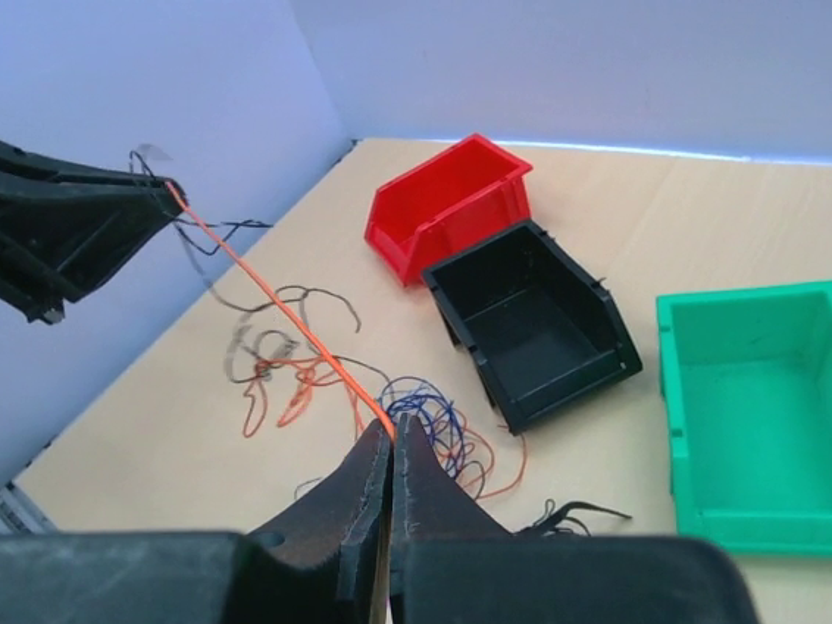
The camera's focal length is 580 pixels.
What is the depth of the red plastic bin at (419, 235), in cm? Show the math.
Physical span ≈ 19.3 cm
Opposite edges: (374, 248), (524, 161)
Span in pixels = sqrt((524 - 374)^2 + (248 - 161)^2) = 173 px
Distance = focal length * physical span / span in pixels = 580 * 19.3 / 173 = 64.7 cm
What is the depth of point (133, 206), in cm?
31.0
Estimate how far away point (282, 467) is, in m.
0.553
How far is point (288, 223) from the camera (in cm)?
85.2
